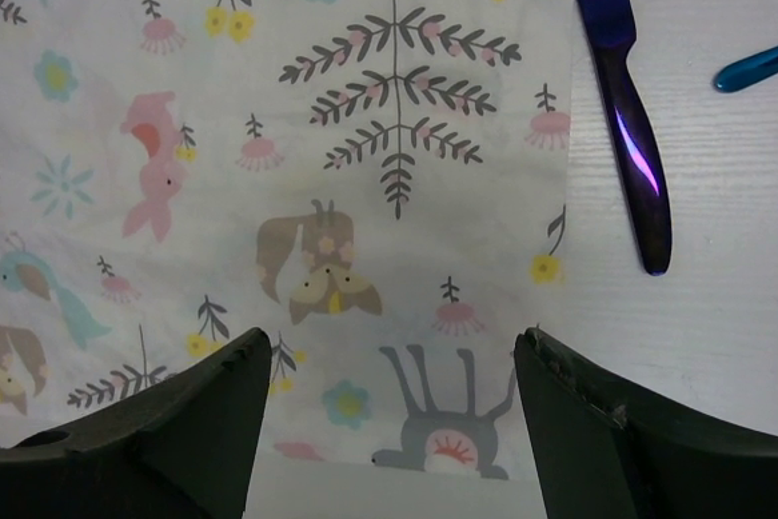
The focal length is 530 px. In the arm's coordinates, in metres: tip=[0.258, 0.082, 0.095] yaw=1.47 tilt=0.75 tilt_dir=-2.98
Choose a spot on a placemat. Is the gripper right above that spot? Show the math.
Placemat: pixel (366, 135)
Spot straight below the gripper: (447, 278)
Offset right in the picture ≈ -0.038 m
Offset up in the picture ≈ 0.069 m
Picture right, in the arm's axes = (cos(yaw), sin(yaw)) = (cos(1.47), sin(1.47)) = (0.101, 0.995)
Picture up, in the arm's axes = (-sin(yaw), cos(yaw)) = (-0.995, 0.101)
Move = offset right × picture right + offset up × picture up = -0.038 × (0.101, 0.995) + 0.069 × (-0.995, 0.101) = (-0.072, -0.031) m
New position = tip + move = (0.258, 0.082) + (-0.072, -0.031) = (0.186, 0.051) m
Distance to move = √((-0.072)² + (-0.031)²) = 0.078 m
Lined up (within 0.02 m)? 0.078 ≥ 0.02, so no
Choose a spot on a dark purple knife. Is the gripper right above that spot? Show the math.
Dark purple knife: pixel (626, 108)
Spot straight below the gripper: (447, 278)
Offset right in the picture ≈ 0.077 m
Offset up in the picture ≈ 0.076 m
Picture right, in the arm's axes = (cos(yaw), sin(yaw)) = (cos(1.47), sin(1.47)) = (0.101, 0.995)
Picture up, in the arm's axes = (-sin(yaw), cos(yaw)) = (-0.995, 0.101)
Move = offset right × picture right + offset up × picture up = 0.077 × (0.101, 0.995) + 0.076 × (-0.995, 0.101) = (-0.068, 0.084) m
New position = tip + move = (0.258, 0.082) + (-0.068, 0.084) = (0.190, 0.166) m
Distance to move = √((-0.068)² + 0.084²) = 0.108 m
Lined up (within 0.02 m)? 0.108 ≥ 0.02, so no
